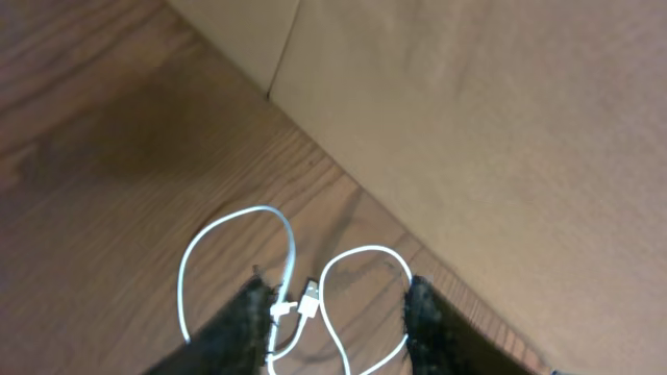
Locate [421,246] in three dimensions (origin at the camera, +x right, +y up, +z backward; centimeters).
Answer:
(8.7, -5.8, -32.2)

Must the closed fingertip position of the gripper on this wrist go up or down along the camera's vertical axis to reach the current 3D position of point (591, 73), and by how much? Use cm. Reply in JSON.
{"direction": "up", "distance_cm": 8.1}

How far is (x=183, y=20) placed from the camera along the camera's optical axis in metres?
0.301

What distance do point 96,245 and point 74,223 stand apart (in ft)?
0.068

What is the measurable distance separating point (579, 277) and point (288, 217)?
0.213m

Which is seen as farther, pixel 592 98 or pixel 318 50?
pixel 318 50

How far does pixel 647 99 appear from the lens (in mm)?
131

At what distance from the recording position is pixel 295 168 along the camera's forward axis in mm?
301

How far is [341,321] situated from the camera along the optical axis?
276 millimetres

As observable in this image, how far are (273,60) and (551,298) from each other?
0.283m

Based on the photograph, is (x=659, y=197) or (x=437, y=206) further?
(x=437, y=206)

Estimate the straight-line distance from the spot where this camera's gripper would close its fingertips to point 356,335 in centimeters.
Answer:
20.4

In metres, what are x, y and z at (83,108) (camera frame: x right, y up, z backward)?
(-0.185, 0.058, -0.251)

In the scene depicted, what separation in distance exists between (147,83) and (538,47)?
0.273m

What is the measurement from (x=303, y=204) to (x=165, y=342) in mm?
143

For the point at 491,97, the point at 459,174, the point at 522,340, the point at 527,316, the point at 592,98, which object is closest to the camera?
the point at 592,98

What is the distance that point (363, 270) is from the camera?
296mm

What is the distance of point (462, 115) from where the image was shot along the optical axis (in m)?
0.191

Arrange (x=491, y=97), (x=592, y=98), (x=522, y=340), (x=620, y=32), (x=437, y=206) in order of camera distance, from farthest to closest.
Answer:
1. (x=522, y=340)
2. (x=437, y=206)
3. (x=491, y=97)
4. (x=592, y=98)
5. (x=620, y=32)

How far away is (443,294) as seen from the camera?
1.041 ft

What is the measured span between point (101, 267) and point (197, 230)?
0.214ft

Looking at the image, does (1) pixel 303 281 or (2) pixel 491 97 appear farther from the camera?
(1) pixel 303 281

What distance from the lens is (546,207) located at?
199 millimetres

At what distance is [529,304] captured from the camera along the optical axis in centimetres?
28.0

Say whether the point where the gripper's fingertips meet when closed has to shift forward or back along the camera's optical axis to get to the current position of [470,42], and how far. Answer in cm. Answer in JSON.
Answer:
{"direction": "forward", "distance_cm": 6.4}

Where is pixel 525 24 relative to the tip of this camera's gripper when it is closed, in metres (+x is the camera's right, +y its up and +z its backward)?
(0.082, 0.102, -0.045)

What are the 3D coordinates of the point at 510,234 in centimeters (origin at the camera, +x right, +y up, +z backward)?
(12.6, -3.4, -23.5)
